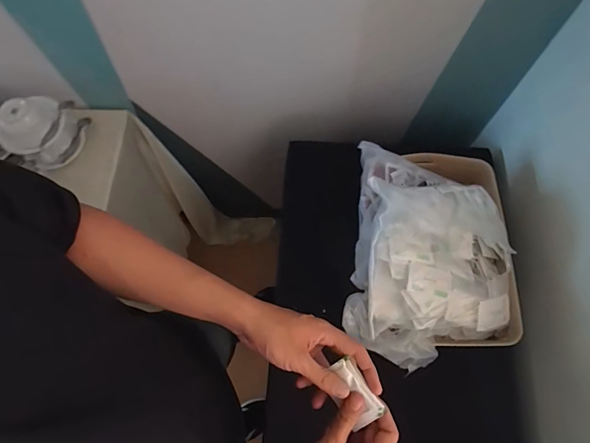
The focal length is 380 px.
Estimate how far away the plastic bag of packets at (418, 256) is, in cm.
61.8
